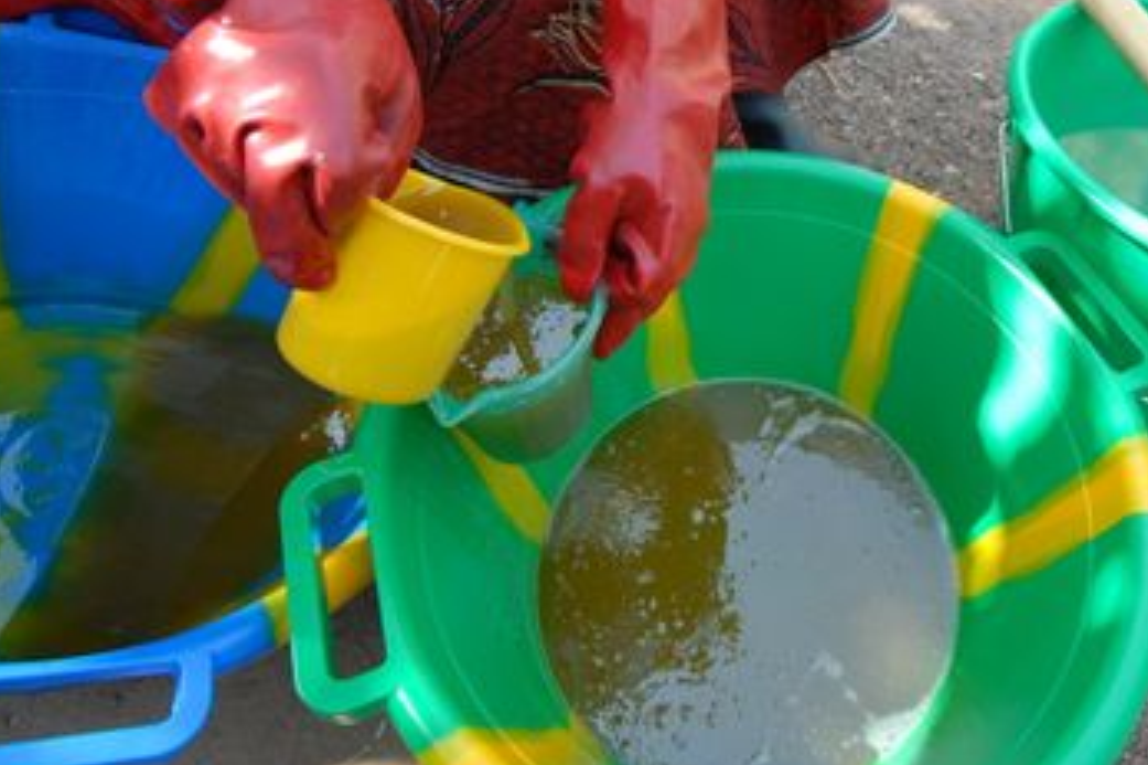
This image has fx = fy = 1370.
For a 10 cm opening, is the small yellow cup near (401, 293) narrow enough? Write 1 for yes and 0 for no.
1

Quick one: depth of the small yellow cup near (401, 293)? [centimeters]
About 62.2 cm from the camera.

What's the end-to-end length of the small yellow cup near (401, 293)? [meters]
That's around 0.118 m.

